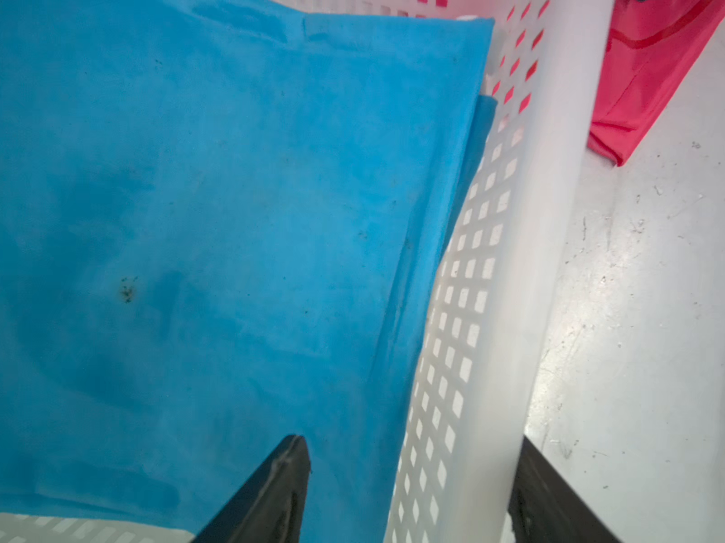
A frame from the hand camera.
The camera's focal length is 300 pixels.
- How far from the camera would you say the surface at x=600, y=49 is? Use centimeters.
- Roughly 8 centimeters
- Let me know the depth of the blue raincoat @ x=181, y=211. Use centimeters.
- Roughly 16 centimeters
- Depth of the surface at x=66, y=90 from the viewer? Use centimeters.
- Roughly 16 centimeters
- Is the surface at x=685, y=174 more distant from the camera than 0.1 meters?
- Yes
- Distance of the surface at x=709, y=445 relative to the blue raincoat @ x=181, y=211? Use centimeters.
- Roughly 32 centimeters
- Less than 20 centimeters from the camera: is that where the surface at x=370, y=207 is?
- Yes
